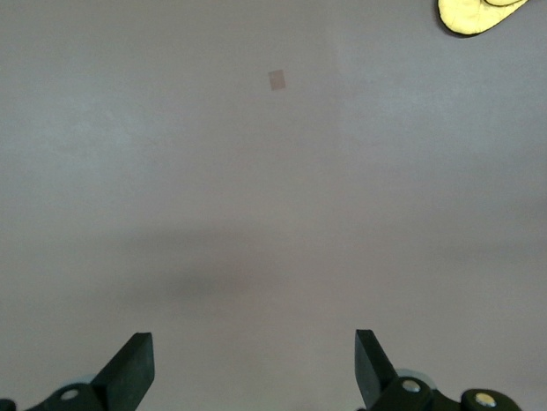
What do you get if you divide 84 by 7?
84 divided by 7 is 12.
The surface at [520, 280] — depth? Use centimeters. Roughly is fine. Don't use digits.
fifty-seven centimetres
Find the depth of the point at [482, 11]. Use centimeters. Roughly is fine. Don't use digits.
fifty-one centimetres
Which is farther from the spot the photo was taken from, the surface at [137, 401] or the surface at [420, 310]?
the surface at [420, 310]
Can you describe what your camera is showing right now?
I see a mostly bare, greyish surface with a small brownish square on it, part of a yellow object at the top right, and two dark gripper fingers at the bottom edge.
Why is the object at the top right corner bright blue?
It isn't blue; the object in that corner is yellow.
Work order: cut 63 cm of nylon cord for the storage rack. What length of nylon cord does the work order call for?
63 cm
What depth would a depth sensor at the camera report for the surface at [135, 76]? Use centimeters. Roughly is fine. Don't use digits.
fifty-eight centimetres
